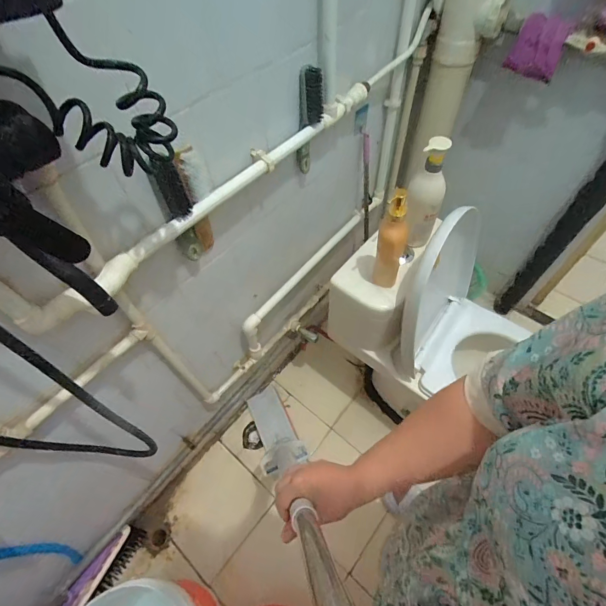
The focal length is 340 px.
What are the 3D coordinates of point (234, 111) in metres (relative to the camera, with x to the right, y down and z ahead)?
(-0.150, -0.422, 0.749)

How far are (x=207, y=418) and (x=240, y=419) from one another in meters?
0.238

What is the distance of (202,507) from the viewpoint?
3.700ft

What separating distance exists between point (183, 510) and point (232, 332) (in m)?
0.649

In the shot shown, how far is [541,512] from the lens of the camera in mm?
206

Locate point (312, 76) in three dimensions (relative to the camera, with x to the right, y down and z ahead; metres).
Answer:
(0.018, -0.437, 0.656)

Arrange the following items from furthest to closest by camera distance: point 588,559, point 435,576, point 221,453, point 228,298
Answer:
point 221,453
point 228,298
point 435,576
point 588,559

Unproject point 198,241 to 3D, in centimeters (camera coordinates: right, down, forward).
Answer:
(-20.5, -12.0, 66.2)

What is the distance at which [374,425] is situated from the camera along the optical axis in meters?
1.275

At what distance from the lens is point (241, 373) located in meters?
1.077

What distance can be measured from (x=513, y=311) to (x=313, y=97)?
1.286m

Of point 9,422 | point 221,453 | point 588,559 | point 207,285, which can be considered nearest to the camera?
point 588,559

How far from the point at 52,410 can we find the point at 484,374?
2.199 feet

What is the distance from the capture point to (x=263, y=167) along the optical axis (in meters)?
0.659

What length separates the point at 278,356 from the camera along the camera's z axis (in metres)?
1.299

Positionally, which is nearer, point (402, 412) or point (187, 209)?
point (187, 209)

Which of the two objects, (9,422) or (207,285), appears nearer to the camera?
(9,422)

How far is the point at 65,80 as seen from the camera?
0.426 m

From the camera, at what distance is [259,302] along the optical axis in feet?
3.192

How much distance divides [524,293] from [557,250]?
258 mm

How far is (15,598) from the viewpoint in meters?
0.767

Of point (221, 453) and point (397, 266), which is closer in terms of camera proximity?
point (397, 266)

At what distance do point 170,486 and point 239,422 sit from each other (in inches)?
11.98
